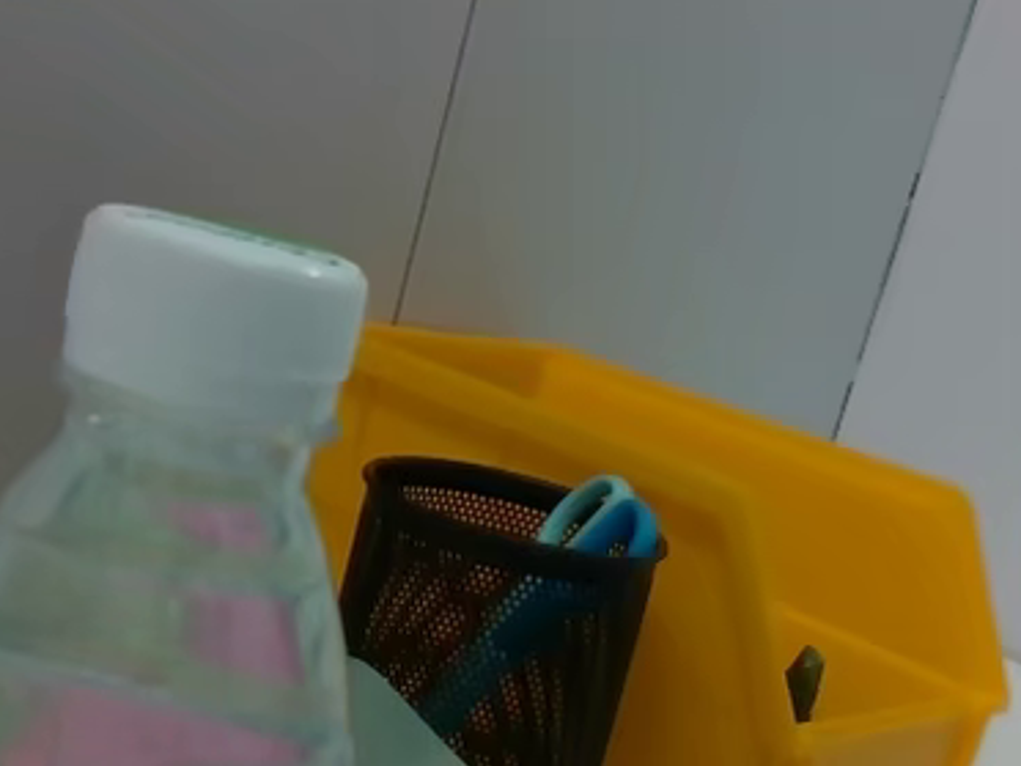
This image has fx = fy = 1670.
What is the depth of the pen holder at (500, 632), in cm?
43.9
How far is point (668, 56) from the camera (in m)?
0.68
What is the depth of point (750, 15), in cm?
71.8
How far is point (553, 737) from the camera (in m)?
0.42
